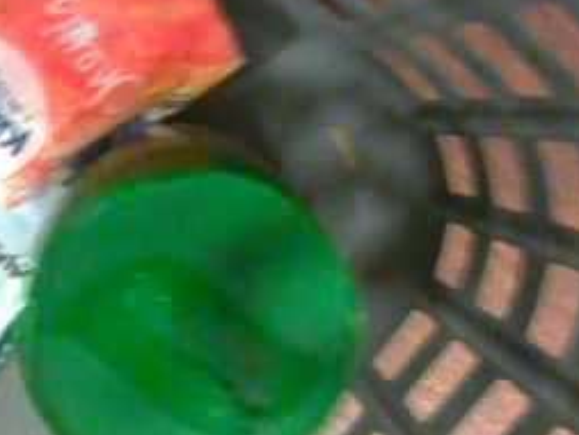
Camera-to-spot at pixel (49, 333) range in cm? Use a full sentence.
The spot at pixel (49, 333) sits 14.1 centimeters from the camera.
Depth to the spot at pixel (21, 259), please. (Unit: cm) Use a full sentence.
From the viewpoint of this photo, the spot at pixel (21, 259) is 18.4 centimeters away.
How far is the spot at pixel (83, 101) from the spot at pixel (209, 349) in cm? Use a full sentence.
Measured in 3D, the distance from the spot at pixel (83, 101) to the spot at pixel (209, 349) is 6.3 centimeters.
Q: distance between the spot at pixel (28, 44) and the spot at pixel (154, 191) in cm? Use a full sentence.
distance from the spot at pixel (28, 44) to the spot at pixel (154, 191) is roughly 4.9 centimeters
